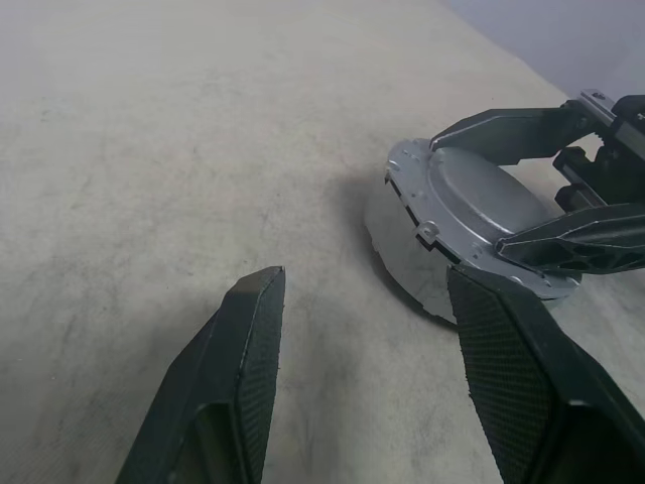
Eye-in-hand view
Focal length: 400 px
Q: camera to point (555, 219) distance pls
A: The depth is 13.1 cm.
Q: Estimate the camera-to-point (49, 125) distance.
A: 13.6 cm from the camera.
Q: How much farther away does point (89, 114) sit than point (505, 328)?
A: by 7.5 cm
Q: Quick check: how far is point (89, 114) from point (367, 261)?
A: I get 11.8 cm.
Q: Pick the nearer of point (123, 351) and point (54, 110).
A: That would be point (123, 351).
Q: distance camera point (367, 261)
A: The camera is 15.0 cm from point (367, 261).
